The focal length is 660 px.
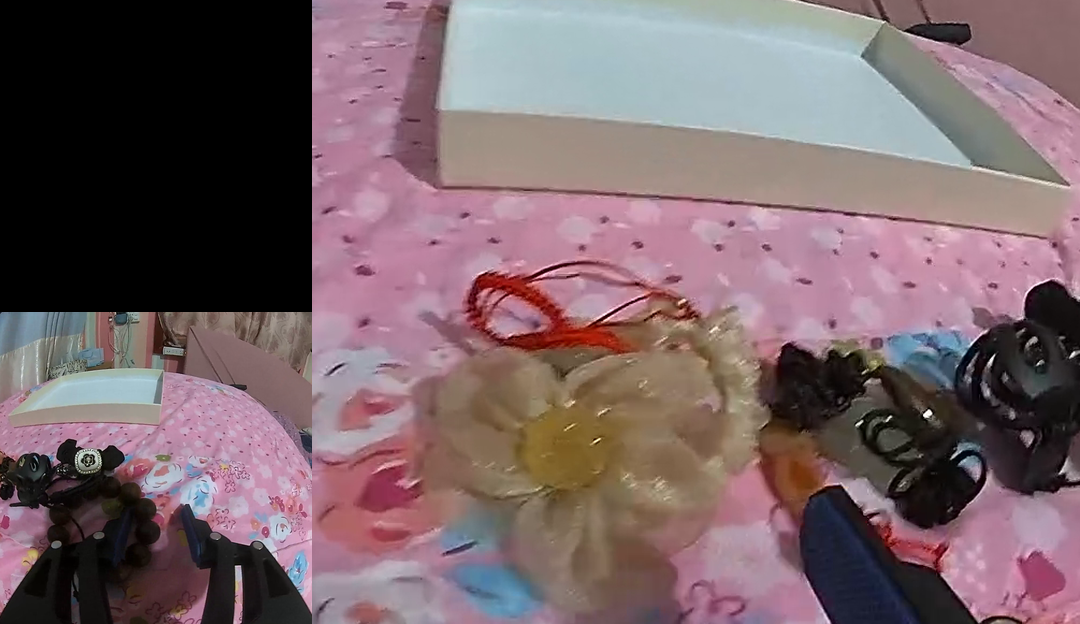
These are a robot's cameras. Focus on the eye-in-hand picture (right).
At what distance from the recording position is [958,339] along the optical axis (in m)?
0.246

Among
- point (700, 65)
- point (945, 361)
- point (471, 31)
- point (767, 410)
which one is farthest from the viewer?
point (700, 65)

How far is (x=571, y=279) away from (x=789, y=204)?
0.113 meters

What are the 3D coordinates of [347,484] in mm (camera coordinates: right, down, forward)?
(-81, 42, 138)

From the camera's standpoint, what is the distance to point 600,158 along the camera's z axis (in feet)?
0.812

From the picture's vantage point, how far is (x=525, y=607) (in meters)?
0.130

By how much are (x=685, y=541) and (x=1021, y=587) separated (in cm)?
10.2

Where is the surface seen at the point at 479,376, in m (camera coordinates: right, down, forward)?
(-0.051, 0.015, 0.151)

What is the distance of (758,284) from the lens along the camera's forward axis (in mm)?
239

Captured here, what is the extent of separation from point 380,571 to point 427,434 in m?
0.041

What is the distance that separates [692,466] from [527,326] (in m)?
0.074

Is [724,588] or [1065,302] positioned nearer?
[724,588]

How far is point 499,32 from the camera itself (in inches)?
14.62

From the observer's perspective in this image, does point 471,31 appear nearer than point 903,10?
Yes

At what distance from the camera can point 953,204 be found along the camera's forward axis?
0.308 m

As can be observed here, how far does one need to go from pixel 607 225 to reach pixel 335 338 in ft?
0.361

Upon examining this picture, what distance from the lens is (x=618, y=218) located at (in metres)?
0.250

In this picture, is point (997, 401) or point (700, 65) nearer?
point (997, 401)

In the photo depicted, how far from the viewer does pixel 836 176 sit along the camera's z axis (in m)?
0.281

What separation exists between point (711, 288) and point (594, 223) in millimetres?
52

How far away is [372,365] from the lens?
0.166 meters

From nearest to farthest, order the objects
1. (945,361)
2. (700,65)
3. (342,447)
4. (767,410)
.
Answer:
(342,447) → (767,410) → (945,361) → (700,65)

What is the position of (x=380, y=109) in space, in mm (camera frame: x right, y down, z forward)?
(-143, -96, 275)
